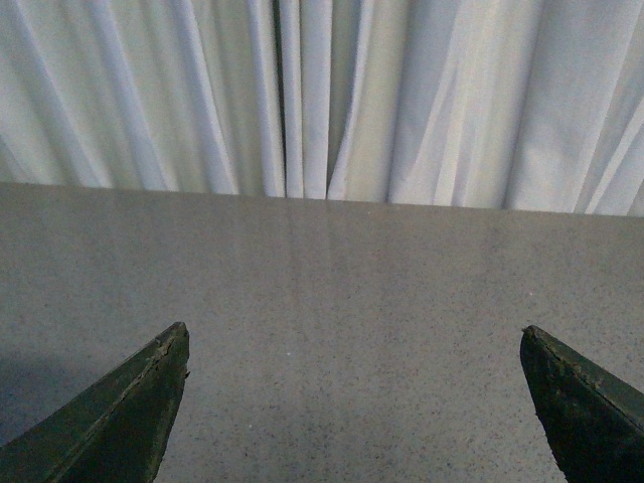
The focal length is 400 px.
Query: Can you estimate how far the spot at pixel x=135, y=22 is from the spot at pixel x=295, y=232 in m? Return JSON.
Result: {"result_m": 0.410}
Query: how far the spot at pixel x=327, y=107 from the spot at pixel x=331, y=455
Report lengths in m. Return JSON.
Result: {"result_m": 0.461}
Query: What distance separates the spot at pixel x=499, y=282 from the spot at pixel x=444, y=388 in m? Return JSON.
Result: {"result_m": 0.189}
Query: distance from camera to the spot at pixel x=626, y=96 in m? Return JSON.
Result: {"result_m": 0.510}
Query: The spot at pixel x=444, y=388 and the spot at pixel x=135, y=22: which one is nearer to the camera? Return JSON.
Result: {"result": "spot at pixel x=444, y=388"}
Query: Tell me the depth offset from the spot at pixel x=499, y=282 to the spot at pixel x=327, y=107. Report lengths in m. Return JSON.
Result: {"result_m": 0.096}
